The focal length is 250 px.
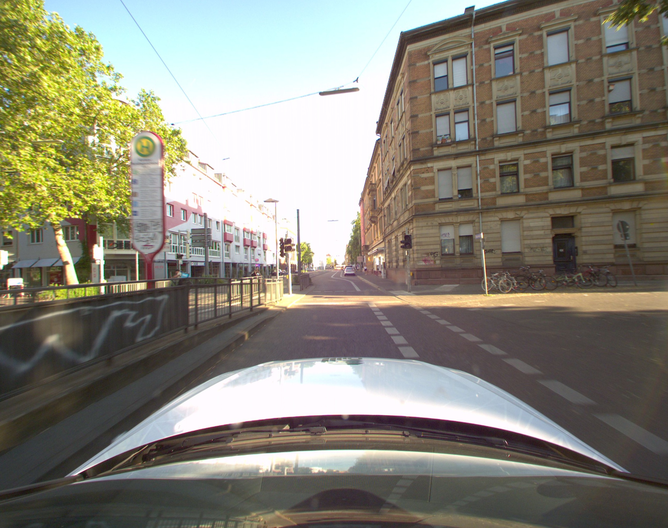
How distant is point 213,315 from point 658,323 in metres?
9.62

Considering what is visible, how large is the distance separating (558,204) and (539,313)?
11.8 meters

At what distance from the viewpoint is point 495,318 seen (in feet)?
21.9

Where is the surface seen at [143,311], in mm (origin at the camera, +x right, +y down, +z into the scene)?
(-2633, 647, 3380)

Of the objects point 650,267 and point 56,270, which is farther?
point 56,270

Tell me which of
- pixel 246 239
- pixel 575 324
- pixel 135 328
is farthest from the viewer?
pixel 246 239

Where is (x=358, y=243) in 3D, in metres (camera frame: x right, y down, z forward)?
(5.57, -5.15, 69.72)

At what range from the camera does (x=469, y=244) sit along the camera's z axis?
1683 centimetres

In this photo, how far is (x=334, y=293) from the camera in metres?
13.8

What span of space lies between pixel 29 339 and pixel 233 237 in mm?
46815

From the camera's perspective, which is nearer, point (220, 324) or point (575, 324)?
point (220, 324)

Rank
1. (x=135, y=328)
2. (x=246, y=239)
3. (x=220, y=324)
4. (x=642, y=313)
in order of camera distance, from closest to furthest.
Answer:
(x=135, y=328)
(x=220, y=324)
(x=642, y=313)
(x=246, y=239)

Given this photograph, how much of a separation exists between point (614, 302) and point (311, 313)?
31.6ft

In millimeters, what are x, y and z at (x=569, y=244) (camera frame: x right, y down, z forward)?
(13955, -1056, 15124)

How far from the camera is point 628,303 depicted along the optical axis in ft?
25.4

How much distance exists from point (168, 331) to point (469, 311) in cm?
767

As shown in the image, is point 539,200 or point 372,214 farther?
point 372,214

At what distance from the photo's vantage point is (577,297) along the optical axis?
9181 millimetres

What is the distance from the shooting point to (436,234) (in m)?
16.3

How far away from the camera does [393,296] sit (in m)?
12.2

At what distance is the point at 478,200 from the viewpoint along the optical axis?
16.0 m

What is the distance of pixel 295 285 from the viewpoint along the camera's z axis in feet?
67.3

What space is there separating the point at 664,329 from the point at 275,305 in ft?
32.7
